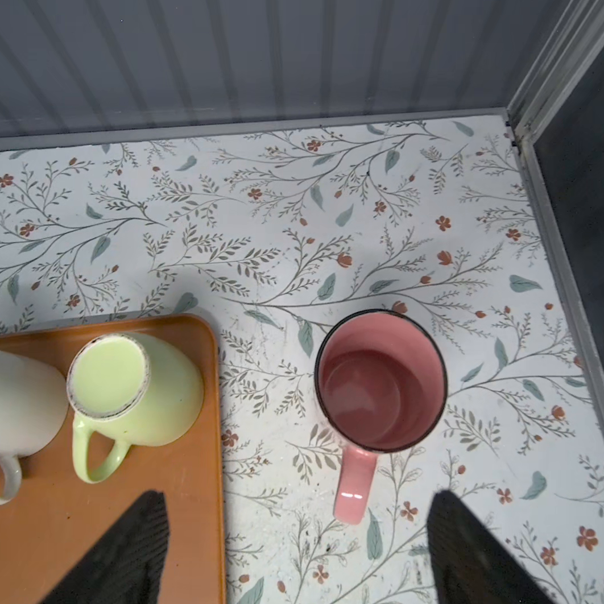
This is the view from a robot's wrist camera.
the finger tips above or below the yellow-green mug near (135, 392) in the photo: Below.
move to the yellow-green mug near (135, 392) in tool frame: Left 4.5 inches, down 3.3 inches, forward 5.6 inches.
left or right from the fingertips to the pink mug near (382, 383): Right.
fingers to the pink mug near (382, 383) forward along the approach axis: 8.7 inches.
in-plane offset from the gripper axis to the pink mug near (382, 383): Right 2.8 inches, down 5.4 inches.
